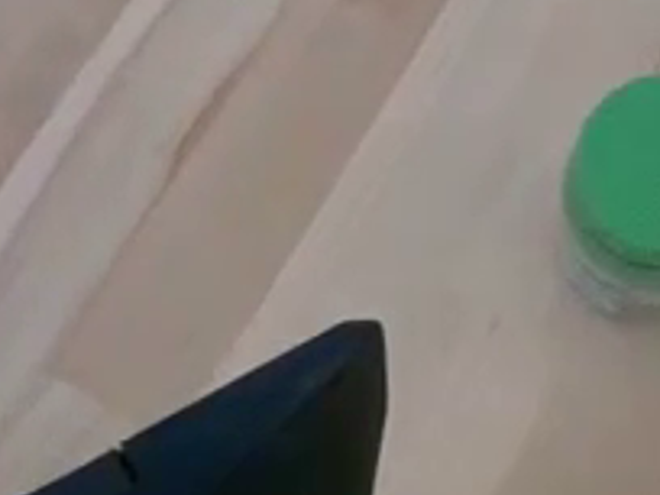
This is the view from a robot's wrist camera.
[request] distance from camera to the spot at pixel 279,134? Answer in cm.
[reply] approx. 35.3 centimetres
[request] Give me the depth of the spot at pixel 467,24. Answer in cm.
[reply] approx. 35.2 centimetres
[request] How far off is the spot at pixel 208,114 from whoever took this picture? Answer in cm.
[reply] approx. 35.8 centimetres
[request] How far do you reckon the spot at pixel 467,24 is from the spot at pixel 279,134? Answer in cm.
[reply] approx. 7.2 centimetres
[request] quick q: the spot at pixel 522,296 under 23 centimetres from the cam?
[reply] nope
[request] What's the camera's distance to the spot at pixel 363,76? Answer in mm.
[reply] approx. 353 millimetres
